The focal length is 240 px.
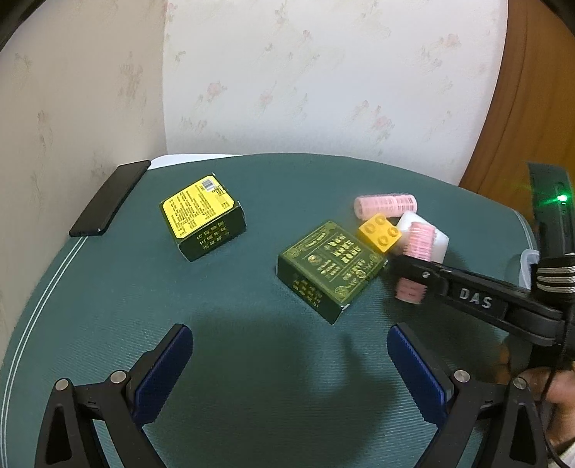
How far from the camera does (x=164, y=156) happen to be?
0.47 metres

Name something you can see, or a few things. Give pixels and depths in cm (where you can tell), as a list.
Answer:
- yellow toy brick [380, 233]: 19.9 cm
- wooden door [541, 100]
- flat green box [331, 269]: 17.4 cm
- black phone [110, 197]: 26.7 cm
- green tablecloth [251, 371]: 14.9 cm
- white block [441, 238]: 21.2 cm

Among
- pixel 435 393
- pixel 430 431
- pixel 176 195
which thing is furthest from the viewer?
pixel 176 195

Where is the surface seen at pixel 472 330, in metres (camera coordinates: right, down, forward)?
(0.185, 0.092, 0.174)

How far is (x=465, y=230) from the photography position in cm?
26.1

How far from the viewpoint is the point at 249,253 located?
0.22 m

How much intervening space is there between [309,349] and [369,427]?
7.6cm

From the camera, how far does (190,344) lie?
0.10 meters

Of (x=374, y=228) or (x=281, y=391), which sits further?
(x=374, y=228)

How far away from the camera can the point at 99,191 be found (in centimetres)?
28.0

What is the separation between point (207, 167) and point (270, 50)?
309 mm

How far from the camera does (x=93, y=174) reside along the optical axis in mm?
270

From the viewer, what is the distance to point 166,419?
0.372ft

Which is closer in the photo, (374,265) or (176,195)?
(374,265)

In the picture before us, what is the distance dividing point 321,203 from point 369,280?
4.53 inches

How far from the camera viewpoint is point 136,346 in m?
0.15

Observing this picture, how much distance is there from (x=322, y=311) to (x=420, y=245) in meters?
0.10

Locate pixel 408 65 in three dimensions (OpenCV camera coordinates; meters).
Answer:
(0.260, -0.382, 0.391)
